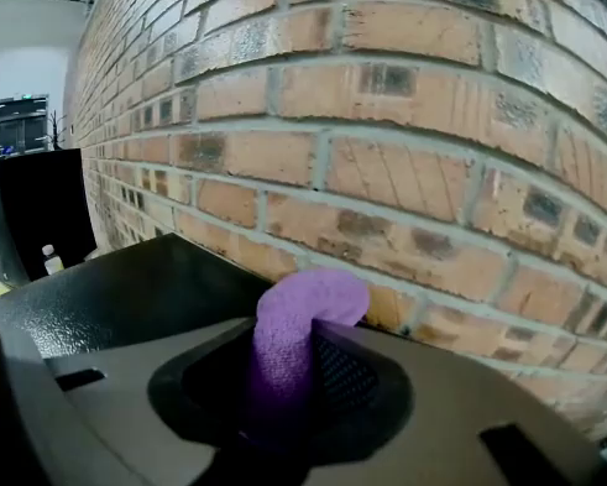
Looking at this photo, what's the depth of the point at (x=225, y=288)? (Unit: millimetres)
184
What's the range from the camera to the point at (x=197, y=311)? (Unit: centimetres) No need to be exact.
15
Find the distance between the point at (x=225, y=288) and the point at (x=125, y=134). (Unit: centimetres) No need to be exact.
47
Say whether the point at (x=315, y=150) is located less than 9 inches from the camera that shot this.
Yes
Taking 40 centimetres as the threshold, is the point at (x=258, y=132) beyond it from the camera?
No
